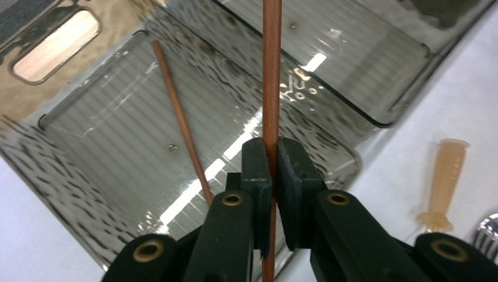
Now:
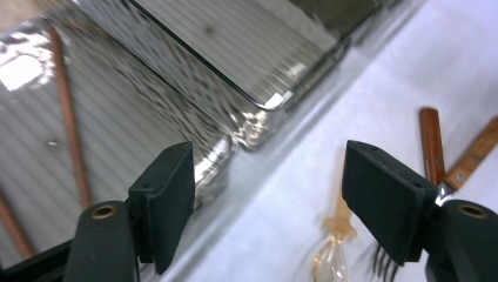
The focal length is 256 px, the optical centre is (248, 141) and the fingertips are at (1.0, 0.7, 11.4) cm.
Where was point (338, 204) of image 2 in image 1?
[432, 198]
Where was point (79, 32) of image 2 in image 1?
[177, 42]
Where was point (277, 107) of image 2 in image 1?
[391, 122]
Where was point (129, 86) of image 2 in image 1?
[232, 94]
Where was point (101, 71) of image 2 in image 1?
[202, 79]
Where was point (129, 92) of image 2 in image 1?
[230, 99]
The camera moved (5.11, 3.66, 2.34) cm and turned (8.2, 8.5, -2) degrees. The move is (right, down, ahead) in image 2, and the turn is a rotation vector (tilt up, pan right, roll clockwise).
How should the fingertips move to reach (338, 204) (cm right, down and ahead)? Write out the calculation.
In image 1: (432, 198)
Lens distortion: small
Corrected for the turn = (432, 198) rotated by (-8.2, -8.5, 2) degrees = (383, 237)
Disparity in x = 383 - 338 = 45 px
Pixels from centre = 383 - 248 = 135 px
Depth = (focal length * move right - pixels from centre * move ahead) / disparity = (256 * 5.11 - 135 * 2.34) / 45 = (1308.16 - 315.9) / 45 = 992.26 / 45 = 22.1 cm
Right of the camera = (x - centre x) * depth / focal length = (338 - 248) * 22.1 / 256 = 7.8 cm
Down from the camera = (y - centre y) * depth / focal length = (204 - 141) * 22.1 / 256 = 5.4 cm
Offset = (right, down, depth) - fingertips = (7.8, 5.4, 22.1) - (1.0, 0.7, 11.4) = (6.8, 4.7, 10.7) cm
Would closing now pinch that exact spot? no
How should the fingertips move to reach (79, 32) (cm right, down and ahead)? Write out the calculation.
In image 1: (177, 42)
Lens distortion: small
Corrected for the turn = (177, 42) rotated by (-8.2, -8.5, 2) degrees = (141, 75)
Disparity in x = 141 - 79 = 62 px
Pixels from centre = 141 - 248 = -107 px
Depth = (focal length * move right - pixels from centre * move ahead) / disparity = (256 * 5.11 - (-107) * 2.34) / 62 = (1308.16 - (-250.38)) / 62 = 1558.54 / 62 = 25.1 cm
Right of the camera ≈ -16.8 cm
Down from the camera ≈ -10.9 cm
Offset = (right, down, depth) - fingertips = (-16.8, -10.9, 25.1) - (1.0, 0.7, 11.4) = (-17.8, -11.6, 13.7) cm
Would closing now pinch that exact spot? no
